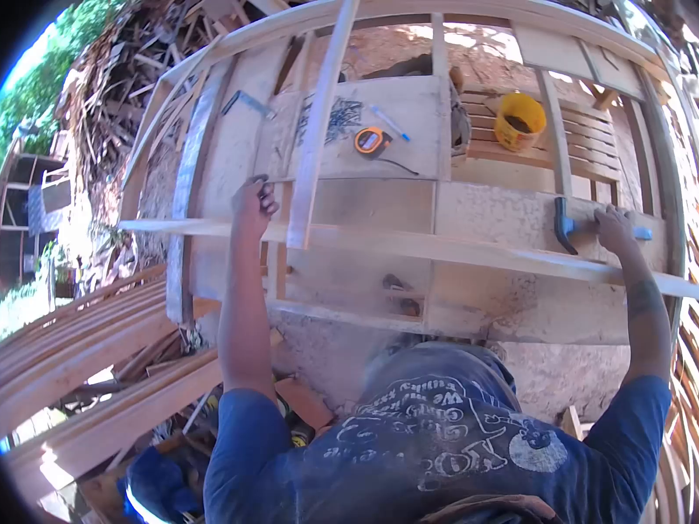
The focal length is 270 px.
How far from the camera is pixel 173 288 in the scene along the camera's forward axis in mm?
801

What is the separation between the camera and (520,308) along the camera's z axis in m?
0.49

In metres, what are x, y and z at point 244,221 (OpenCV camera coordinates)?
(-0.165, -0.064, 0.397)

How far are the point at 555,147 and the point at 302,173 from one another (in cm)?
61.3

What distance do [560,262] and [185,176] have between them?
3.564 feet

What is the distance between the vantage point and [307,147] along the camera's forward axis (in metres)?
0.50

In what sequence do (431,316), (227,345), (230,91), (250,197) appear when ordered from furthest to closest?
(230,91) → (431,316) → (250,197) → (227,345)

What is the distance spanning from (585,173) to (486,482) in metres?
1.16

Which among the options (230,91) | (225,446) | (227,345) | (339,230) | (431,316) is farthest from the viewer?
(339,230)

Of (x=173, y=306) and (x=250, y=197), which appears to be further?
(x=173, y=306)

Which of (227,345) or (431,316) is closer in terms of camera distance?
(227,345)

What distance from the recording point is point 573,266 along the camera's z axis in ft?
1.13

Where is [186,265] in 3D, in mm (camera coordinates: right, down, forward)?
(-550, 7, 786)

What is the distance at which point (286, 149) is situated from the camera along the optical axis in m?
0.68

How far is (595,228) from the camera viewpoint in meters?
0.42

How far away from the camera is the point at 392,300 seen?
1.33 metres

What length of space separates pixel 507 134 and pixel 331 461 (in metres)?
0.95

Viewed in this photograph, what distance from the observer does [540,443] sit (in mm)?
160

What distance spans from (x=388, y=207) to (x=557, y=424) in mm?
1674

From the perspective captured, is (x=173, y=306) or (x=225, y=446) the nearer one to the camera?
(x=225, y=446)

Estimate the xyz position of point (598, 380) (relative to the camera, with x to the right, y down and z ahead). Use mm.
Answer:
(1497, 721, 973)

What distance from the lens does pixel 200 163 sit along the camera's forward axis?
0.80 metres

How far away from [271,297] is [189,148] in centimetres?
64.0
